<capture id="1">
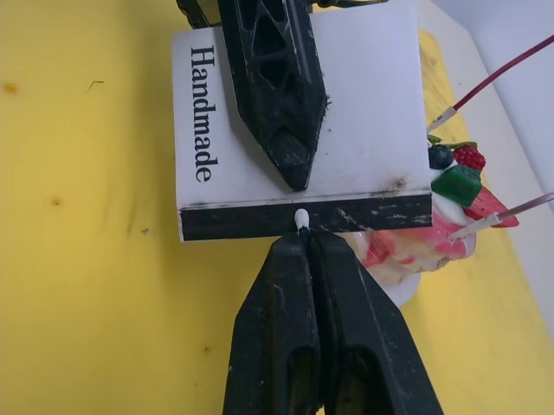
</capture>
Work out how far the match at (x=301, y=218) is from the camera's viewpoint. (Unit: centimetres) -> 11.1 centimetres.
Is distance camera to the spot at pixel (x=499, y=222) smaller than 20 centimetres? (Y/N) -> Y.
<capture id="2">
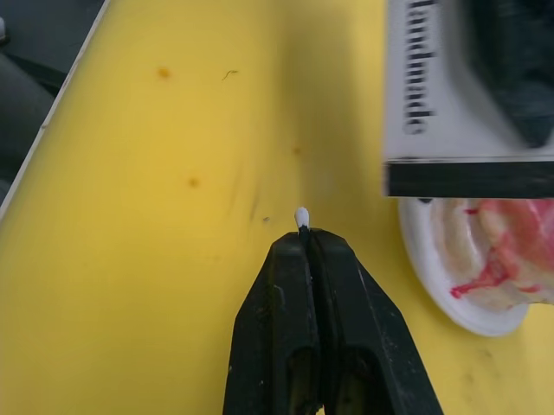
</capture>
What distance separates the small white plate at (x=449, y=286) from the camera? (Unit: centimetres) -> 18.6 centimetres.
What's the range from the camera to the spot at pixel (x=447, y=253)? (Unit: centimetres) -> 18.6 centimetres.
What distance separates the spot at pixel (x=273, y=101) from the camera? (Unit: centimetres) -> 18.7 centimetres.
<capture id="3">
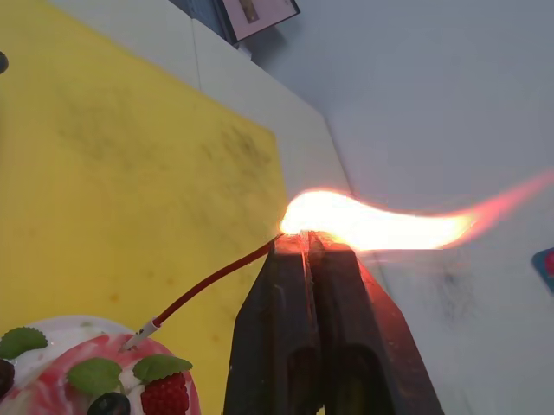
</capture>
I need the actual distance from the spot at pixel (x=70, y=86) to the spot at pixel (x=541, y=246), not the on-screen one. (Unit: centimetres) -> 65.1 centimetres.
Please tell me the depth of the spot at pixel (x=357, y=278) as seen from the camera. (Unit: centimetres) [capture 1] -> 7.3 centimetres.
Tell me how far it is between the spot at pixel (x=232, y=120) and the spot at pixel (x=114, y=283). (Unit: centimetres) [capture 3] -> 30.1 centimetres.
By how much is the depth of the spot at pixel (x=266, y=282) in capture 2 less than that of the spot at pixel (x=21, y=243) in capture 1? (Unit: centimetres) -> 5.4 centimetres.
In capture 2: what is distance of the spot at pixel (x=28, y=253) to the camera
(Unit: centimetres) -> 11.3 centimetres.
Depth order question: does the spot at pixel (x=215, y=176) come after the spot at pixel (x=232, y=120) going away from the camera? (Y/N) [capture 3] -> N.
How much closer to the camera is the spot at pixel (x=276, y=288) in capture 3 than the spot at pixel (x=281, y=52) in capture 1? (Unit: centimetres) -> 3.5 centimetres.
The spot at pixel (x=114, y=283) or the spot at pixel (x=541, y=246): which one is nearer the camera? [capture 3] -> The spot at pixel (x=114, y=283).
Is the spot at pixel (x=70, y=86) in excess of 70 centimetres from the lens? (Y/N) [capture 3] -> N.
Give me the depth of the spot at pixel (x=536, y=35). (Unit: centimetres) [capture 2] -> 9.1 centimetres.
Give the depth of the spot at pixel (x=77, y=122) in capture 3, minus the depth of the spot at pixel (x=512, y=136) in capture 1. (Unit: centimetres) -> -33.9 centimetres.
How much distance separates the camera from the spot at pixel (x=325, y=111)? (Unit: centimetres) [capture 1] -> 11.1 centimetres.
